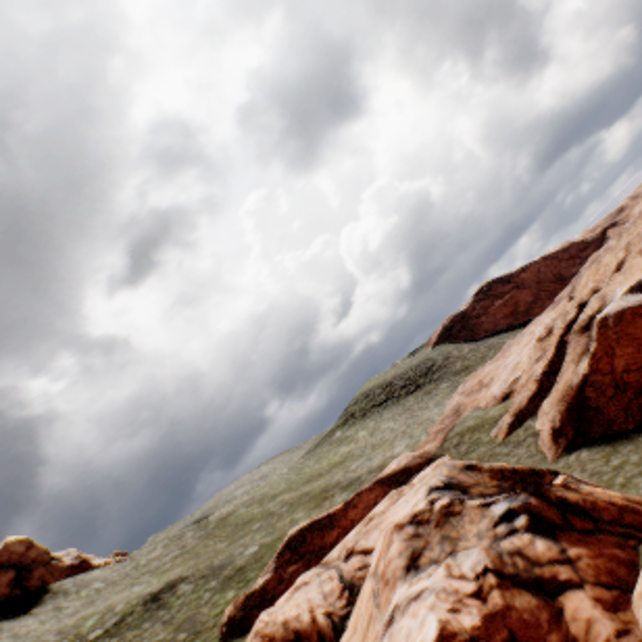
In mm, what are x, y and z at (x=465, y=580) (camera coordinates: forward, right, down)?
(19749, 4387, 7779)

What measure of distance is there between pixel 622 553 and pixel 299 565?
24.7 metres

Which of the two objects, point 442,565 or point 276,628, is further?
point 276,628

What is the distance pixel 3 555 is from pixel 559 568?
6641cm

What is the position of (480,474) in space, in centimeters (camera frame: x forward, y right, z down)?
(2618, 641, 612)

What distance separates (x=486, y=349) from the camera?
237 ft

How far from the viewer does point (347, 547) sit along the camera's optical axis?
34665 millimetres

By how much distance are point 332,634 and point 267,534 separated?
2561 centimetres

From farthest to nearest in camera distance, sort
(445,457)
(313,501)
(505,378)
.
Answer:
(313,501)
(505,378)
(445,457)

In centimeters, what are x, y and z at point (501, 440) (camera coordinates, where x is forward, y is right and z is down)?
(4235, 1173, 778)

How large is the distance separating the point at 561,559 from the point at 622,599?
1.94 m

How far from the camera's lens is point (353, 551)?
34.0 m

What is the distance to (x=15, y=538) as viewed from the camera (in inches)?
2758

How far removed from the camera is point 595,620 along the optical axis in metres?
17.3

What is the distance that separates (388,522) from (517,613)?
9.08 metres

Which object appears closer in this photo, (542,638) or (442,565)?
(542,638)

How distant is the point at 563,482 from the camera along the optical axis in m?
24.0

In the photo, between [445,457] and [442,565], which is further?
[445,457]

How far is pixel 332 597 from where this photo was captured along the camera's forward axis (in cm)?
3054

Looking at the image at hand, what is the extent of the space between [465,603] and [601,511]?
7.07 metres

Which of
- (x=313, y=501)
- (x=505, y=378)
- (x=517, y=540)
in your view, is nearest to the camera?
(x=517, y=540)

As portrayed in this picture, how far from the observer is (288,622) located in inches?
1143

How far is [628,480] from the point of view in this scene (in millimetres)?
28682
